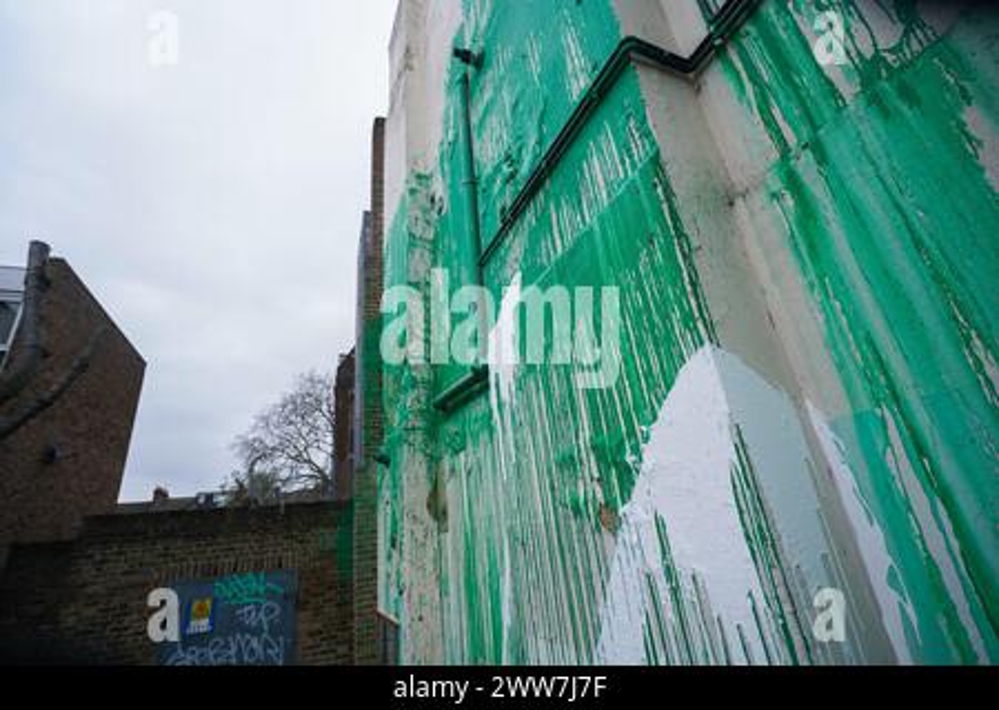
The z-distance from the camera to the metal drainpipe at [473, 231] is 427 cm.
